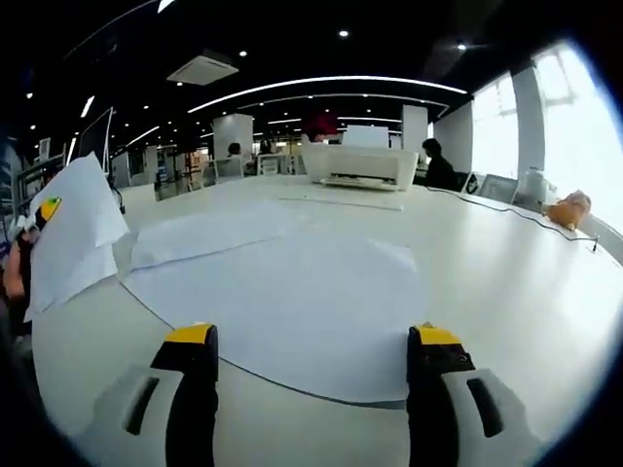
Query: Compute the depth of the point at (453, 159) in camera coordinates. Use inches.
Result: It's roughly 152.8 in from the lens.
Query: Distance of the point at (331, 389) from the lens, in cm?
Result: 8.0 cm.
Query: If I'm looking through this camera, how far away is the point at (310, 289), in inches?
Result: 6.4 in from the camera.
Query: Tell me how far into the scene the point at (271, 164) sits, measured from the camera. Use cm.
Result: Estimated at 102.6 cm.
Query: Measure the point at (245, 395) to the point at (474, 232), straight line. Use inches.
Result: approx 16.2 in
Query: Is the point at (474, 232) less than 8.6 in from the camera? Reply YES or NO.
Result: NO
